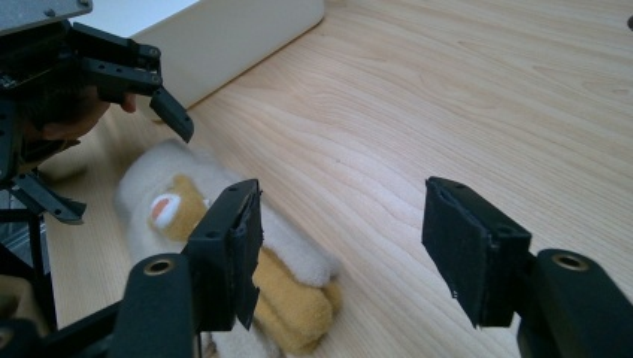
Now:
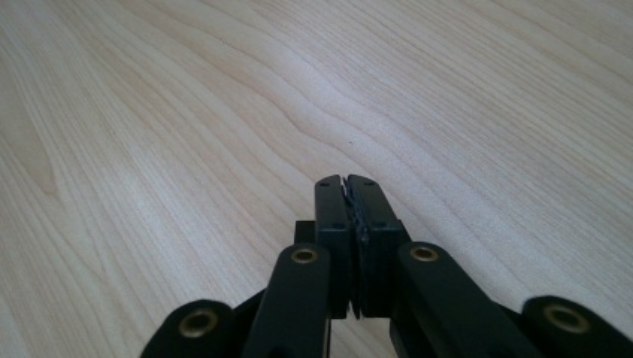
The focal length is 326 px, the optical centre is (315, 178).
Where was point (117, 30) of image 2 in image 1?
[265, 154]
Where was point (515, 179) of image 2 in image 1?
hidden
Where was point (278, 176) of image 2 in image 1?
[382, 249]
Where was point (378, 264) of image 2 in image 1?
on the gripper
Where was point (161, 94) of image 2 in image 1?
[297, 194]
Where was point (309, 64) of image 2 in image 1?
[398, 175]
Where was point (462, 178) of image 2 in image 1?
hidden
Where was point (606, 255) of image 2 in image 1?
out of view
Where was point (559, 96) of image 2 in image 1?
[589, 194]
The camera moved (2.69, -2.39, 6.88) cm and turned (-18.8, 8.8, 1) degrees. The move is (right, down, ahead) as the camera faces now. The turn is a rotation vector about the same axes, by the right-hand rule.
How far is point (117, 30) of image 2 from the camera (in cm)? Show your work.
In image 1: (265, 154)
Lens distortion: small
With the camera's turn undone = (265, 154) rotated by (18.8, -8.8, -1) degrees = (203, 38)
Disparity in x = 203 - 117 = 86 px
Pixels from centre = 203 - 315 = -112 px
Depth = (focal length * move right - pixels from centre * move ahead) / disparity = (326 * 2.69 - (-112) * 6.88) / 86 = (876.94 - (-770.56)) / 86 = 1647.5 / 86 = 19.2 cm
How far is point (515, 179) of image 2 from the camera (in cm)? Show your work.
In image 1: hidden, so can't triangulate
Depth by eye ~ 13.3 cm
